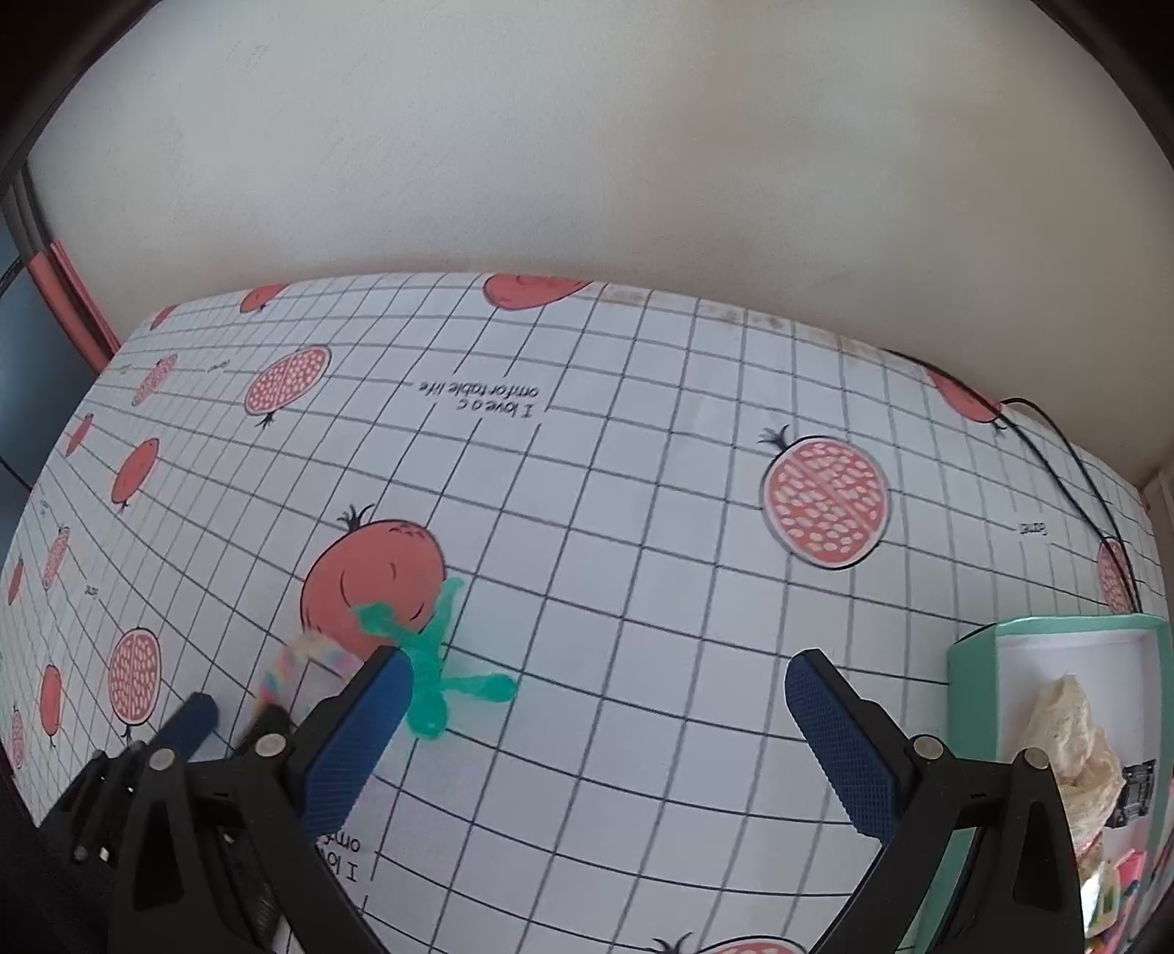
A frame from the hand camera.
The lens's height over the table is 157 mm.
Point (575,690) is 0 mm above the table.
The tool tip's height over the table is 26 mm.
